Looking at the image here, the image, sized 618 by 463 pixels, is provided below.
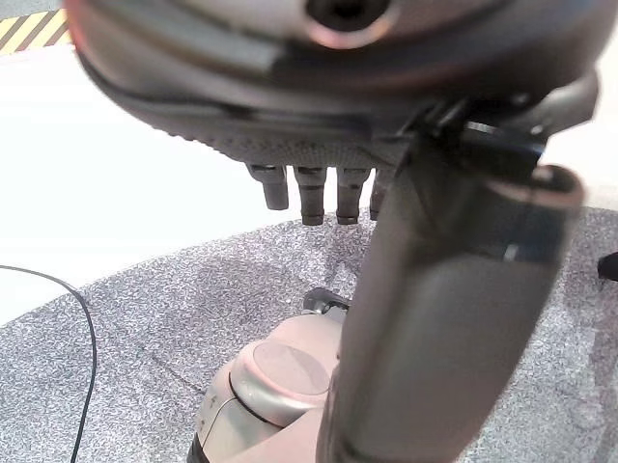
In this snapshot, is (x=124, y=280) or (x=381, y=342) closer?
(x=381, y=342)

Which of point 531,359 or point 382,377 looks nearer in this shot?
point 382,377

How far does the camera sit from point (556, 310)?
535mm

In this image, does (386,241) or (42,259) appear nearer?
(386,241)

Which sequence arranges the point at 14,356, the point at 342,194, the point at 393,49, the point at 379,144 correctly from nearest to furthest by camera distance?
the point at 393,49 < the point at 379,144 < the point at 342,194 < the point at 14,356

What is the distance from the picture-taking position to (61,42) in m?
0.556

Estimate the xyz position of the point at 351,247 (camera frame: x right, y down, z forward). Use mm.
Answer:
(54, 9, 535)

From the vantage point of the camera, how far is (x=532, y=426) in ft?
1.701

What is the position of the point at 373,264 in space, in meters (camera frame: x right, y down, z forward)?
(0.012, 0.005, 0.067)

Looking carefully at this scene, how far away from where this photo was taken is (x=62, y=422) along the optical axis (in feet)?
1.621

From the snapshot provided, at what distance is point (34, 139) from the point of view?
53.2 centimetres

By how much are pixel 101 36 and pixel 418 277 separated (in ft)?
0.227

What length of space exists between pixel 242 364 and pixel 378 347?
121 mm

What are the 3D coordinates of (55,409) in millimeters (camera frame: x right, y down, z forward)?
(-454, 285, 495)

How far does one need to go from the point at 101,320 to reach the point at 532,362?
76.2 cm

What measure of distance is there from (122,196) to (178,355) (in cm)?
29.9

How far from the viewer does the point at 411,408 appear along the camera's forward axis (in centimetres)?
6.9

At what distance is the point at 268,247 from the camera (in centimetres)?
53.0

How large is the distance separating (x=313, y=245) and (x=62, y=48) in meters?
0.610

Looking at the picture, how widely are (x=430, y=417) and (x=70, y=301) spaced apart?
2.103ft

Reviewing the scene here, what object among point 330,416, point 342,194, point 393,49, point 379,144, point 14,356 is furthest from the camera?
point 14,356

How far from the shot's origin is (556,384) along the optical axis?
52.6 cm

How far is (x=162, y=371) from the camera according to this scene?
1.662ft
